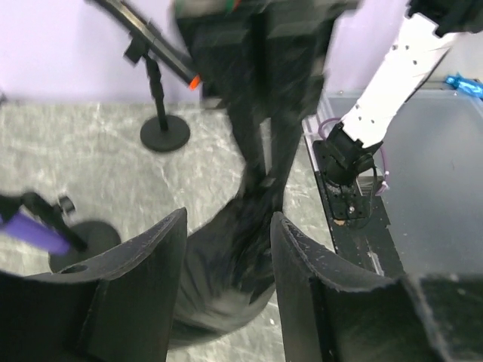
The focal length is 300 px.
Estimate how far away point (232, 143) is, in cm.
66.9
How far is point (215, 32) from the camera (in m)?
0.116
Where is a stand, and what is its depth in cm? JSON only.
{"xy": [164, 132], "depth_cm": 65.7}
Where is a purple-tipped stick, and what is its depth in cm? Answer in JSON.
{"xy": [23, 228], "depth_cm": 37.2}
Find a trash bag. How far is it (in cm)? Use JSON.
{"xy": [227, 283], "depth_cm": 18.8}
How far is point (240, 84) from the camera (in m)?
0.132
